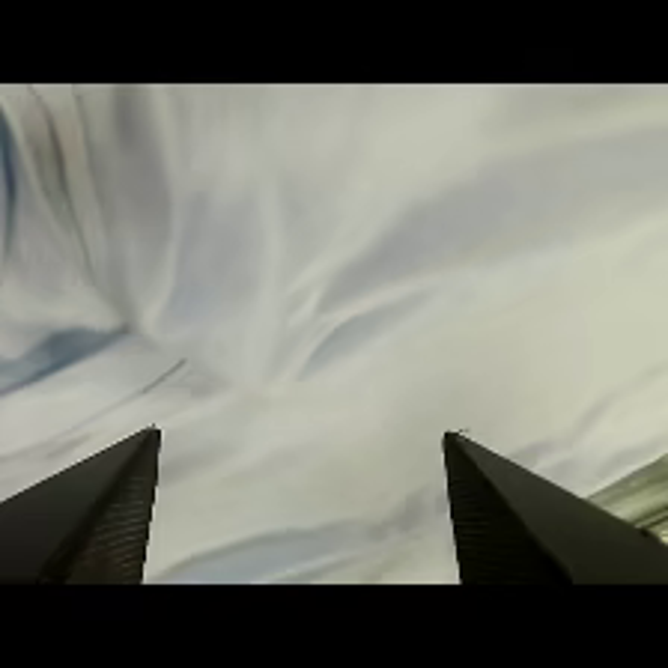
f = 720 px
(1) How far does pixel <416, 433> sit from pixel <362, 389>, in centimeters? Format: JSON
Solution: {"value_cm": 5.2}
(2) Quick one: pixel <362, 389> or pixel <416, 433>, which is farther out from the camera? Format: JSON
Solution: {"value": "pixel <416, 433>"}
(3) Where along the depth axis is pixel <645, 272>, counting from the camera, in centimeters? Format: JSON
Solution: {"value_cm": 29.3}
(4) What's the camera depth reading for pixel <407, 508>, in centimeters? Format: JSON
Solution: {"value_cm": 34.6}
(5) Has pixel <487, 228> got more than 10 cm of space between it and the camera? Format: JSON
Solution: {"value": true}
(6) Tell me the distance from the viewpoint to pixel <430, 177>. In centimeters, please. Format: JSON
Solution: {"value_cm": 19.8}
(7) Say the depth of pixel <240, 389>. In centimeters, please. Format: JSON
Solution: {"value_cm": 22.8}
